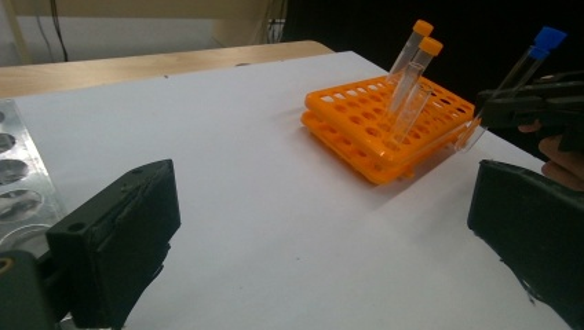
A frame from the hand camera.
Need depth of the spot at pixel (230, 248) from the camera.
A: 221mm B: 119mm
A
From the camera's point of view, is the held tube @ (524, 65) more than 110mm away?
A: Yes B: No
A
Which object has the greater depth, the orange rack @ (358, 120) or the spot at pixel (438, 94)?
A: the orange rack @ (358, 120) B: the spot at pixel (438, 94)
B
